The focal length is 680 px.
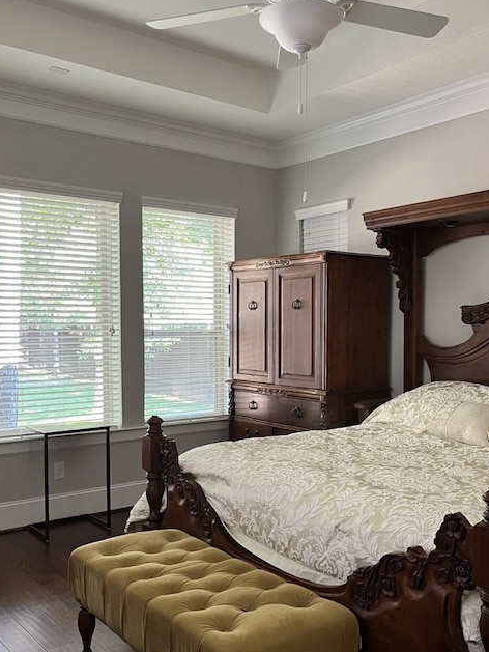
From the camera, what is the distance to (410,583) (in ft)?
6.58

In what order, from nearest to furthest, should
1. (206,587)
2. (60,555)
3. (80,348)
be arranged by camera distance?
(206,587)
(60,555)
(80,348)

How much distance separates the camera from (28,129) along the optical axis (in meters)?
4.57

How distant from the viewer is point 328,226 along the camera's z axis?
17.5 ft

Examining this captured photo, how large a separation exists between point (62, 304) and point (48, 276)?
0.70 feet

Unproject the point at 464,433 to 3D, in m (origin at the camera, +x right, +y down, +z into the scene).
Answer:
(1.12, 0.55, 3.40)

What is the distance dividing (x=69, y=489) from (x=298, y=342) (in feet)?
6.19

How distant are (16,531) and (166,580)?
250 centimetres

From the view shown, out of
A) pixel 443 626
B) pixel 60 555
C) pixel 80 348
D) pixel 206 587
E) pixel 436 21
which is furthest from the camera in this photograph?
pixel 80 348

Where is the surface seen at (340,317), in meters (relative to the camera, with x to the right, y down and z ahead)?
(0.64, -0.05, 4.51)

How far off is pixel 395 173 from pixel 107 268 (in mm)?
2140

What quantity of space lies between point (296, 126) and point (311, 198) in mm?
559

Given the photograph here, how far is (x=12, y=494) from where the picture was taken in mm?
4471

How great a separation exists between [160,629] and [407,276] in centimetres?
313

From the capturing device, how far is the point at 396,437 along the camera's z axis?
141 inches

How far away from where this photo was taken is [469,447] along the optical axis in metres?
3.28

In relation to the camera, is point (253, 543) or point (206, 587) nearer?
point (206, 587)

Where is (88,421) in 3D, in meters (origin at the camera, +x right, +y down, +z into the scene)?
(-1.10, 0.68, 4.80)

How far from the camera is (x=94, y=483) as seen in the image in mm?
4807

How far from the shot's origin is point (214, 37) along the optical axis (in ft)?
14.1

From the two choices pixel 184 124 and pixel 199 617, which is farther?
pixel 184 124

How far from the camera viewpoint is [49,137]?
4651 millimetres

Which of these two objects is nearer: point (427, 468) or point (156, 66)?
point (427, 468)
